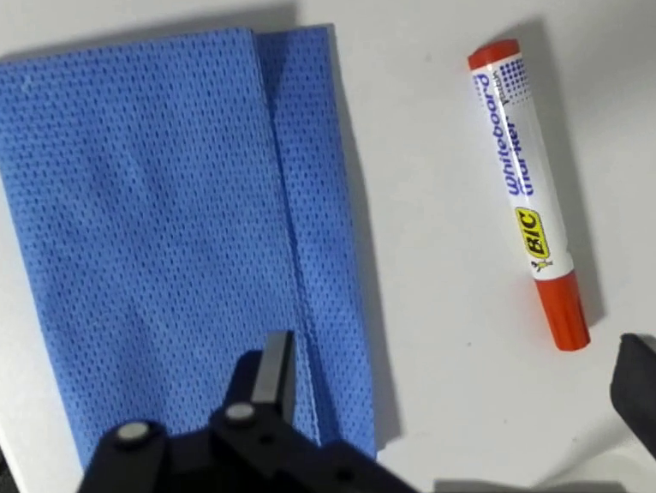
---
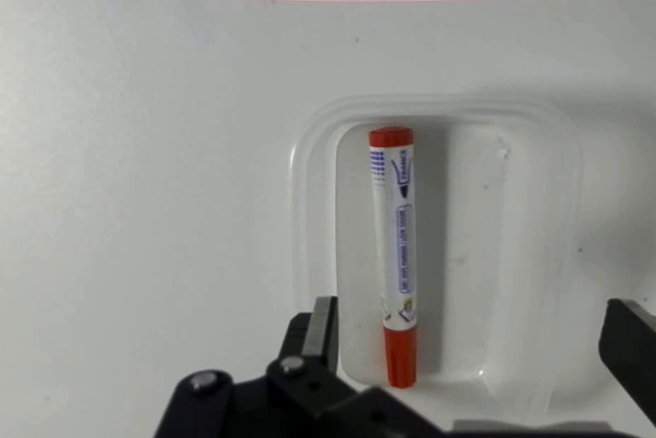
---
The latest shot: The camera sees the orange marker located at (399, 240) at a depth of 24.4 cm.
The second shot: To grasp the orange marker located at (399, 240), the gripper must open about 1.8 cm.
